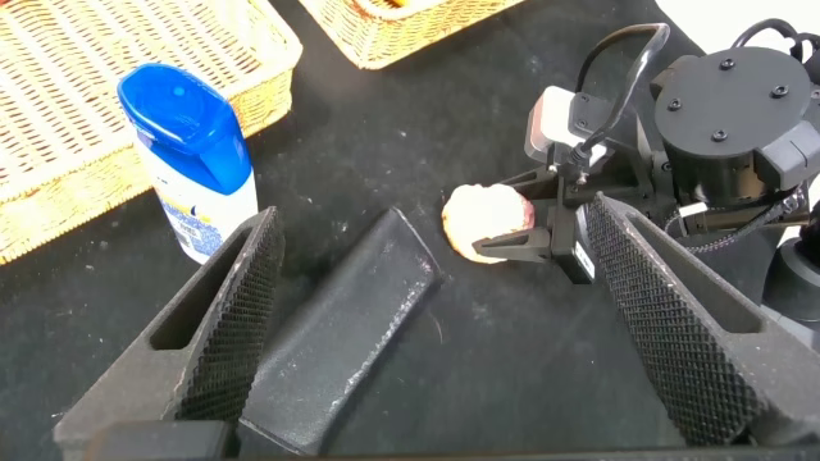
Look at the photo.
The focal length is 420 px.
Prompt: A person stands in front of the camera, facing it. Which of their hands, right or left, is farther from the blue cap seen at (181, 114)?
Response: Left.

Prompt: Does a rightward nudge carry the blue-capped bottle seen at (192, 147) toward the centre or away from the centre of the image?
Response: Toward the centre.

